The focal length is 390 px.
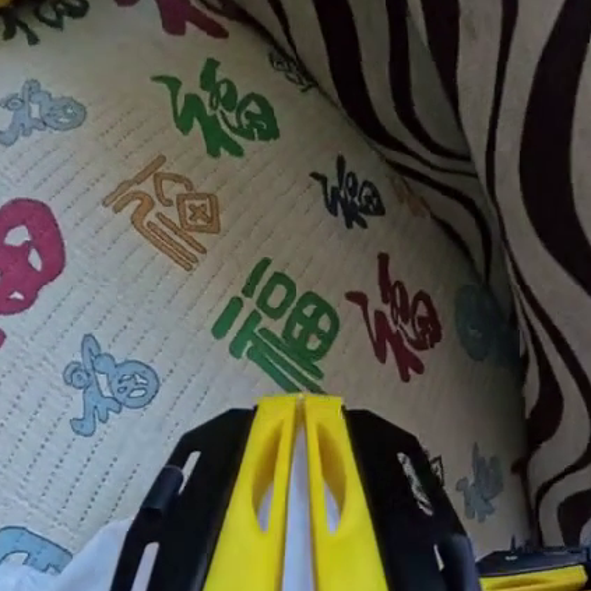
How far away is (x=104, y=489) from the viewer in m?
0.189

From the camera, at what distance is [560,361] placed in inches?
10.47

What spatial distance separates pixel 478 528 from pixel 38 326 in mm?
437

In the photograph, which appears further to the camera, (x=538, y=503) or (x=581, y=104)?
(x=538, y=503)

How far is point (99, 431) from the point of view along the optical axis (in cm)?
20.1

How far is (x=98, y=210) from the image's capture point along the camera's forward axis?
249 mm

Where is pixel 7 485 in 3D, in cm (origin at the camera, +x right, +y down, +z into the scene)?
(-15.9, 9.3, 16.2)

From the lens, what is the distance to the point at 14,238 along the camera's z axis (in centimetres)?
21.3

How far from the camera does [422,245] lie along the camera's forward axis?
0.439m

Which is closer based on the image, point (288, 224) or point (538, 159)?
point (538, 159)

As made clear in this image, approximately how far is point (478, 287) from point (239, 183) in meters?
0.324

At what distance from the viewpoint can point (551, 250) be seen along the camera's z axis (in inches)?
9.38

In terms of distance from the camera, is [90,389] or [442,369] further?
[442,369]

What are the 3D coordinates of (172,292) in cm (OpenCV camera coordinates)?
(-8.2, -0.4, 25.8)

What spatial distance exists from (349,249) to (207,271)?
0.483ft

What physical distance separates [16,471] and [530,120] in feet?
1.186

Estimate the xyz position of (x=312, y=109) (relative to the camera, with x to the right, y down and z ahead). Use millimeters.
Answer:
(17, -201, 409)

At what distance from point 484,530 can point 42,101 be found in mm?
572

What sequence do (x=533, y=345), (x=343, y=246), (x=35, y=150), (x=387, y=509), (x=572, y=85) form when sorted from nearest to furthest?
1. (x=387, y=509)
2. (x=572, y=85)
3. (x=35, y=150)
4. (x=533, y=345)
5. (x=343, y=246)

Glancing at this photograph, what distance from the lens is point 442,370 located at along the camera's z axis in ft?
1.269

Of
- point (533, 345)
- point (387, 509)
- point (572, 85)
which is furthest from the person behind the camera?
point (533, 345)

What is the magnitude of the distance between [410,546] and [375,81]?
423 millimetres

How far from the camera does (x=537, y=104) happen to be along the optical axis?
0.203 metres
